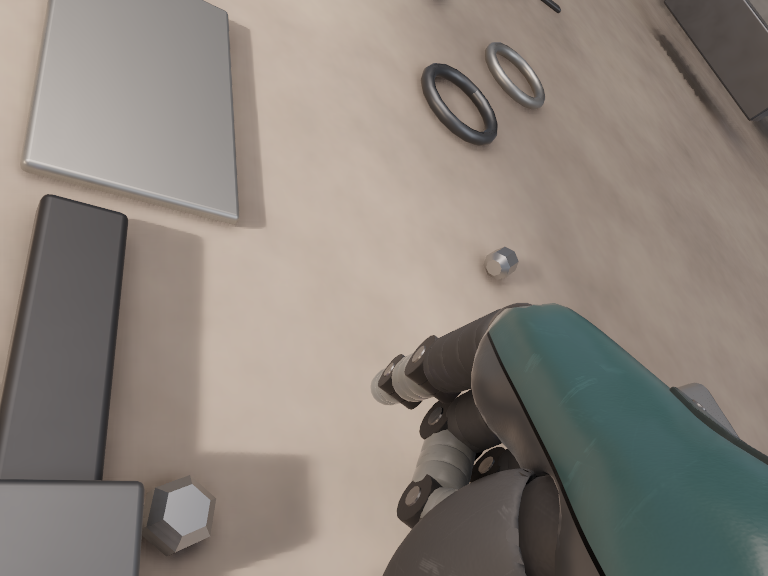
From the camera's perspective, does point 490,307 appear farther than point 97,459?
Yes

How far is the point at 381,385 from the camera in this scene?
20.3 centimetres

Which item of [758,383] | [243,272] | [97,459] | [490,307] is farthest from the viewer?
[758,383]

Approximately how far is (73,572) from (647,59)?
165.7 centimetres

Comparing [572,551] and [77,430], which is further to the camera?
[77,430]

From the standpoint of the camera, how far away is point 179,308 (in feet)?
1.139

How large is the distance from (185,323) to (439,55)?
1.769ft

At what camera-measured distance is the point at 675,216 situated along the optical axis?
101.7 cm

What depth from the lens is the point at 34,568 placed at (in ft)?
0.705

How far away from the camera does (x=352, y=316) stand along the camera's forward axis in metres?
0.430

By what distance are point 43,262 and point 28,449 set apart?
9.3 centimetres

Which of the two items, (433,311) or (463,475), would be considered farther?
(433,311)

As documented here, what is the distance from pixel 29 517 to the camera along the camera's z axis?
0.221 metres

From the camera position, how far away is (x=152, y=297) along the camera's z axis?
34.0 cm

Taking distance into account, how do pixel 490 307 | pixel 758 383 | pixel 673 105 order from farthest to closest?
pixel 673 105
pixel 758 383
pixel 490 307

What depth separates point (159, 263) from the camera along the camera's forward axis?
35.3 centimetres

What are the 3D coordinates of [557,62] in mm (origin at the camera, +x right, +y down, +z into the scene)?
(305, -396, 1024)

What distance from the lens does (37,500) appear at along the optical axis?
0.740 ft

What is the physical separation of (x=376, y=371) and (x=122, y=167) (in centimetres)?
21.4

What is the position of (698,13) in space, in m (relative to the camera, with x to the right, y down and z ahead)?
(0.862, -0.752, 1.599)

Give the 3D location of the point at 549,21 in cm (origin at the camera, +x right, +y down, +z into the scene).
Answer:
(31.7, -51.0, 111.6)

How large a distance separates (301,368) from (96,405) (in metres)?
0.134

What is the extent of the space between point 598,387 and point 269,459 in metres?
0.270
